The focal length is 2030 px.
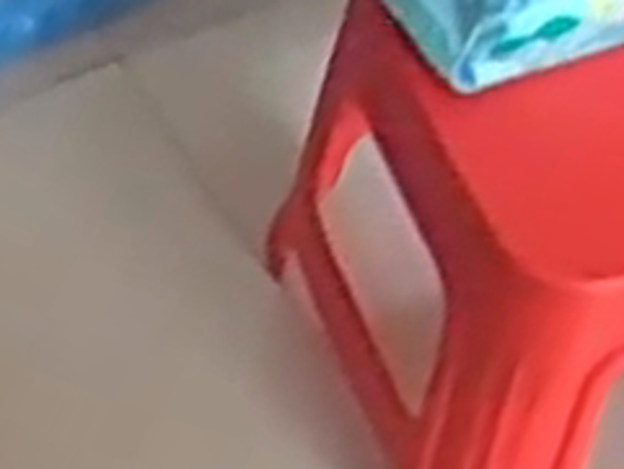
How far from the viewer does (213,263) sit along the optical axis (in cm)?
134.6

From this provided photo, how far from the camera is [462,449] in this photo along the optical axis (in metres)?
1.102

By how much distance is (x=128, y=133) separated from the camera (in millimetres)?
1344

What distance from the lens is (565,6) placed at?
98.8cm

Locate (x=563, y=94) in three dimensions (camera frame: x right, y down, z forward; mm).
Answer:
(126, -70, 1020)

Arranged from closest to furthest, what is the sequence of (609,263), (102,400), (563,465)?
(609,263) < (563,465) < (102,400)

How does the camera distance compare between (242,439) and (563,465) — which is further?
(242,439)

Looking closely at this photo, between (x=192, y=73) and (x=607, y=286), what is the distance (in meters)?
0.475

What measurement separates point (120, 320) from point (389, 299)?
0.600ft

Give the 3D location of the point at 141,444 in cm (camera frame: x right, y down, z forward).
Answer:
(-11.1, 13.6, 133.0)

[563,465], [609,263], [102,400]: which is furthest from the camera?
[102,400]

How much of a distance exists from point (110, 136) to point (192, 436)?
0.671 ft

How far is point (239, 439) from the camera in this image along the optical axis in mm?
1334

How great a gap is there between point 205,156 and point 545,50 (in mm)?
400

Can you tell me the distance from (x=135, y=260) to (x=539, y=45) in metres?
0.420

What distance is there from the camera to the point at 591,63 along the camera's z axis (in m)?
1.027

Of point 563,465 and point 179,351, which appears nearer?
point 563,465

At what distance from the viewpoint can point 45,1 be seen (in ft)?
4.441

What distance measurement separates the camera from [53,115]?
1338mm

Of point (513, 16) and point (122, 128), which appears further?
point (122, 128)

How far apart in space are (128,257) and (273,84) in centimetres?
15.3

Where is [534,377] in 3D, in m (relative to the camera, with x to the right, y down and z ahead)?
(0.115, 0.073, 1.049)

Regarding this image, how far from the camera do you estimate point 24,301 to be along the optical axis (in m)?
1.329
